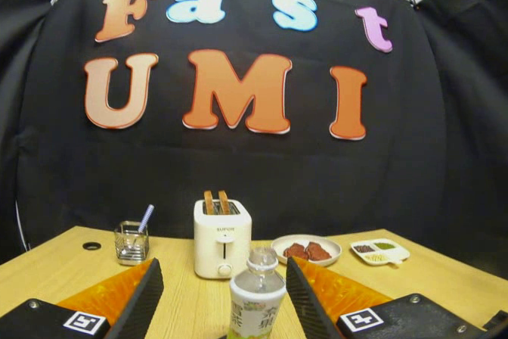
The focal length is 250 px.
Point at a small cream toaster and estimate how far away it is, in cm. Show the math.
Location: (223, 231)
Opposite edges: (194, 239), (250, 239)
Size in the image = 250 - 194 = 56 px
Real size ~ 11.7 cm
Distance from the camera = focal length * real size / size in the image = 250 * 11.7 / 56 = 52.2 cm
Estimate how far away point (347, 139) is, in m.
0.85
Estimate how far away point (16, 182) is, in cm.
72.0
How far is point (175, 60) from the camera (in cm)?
81.4
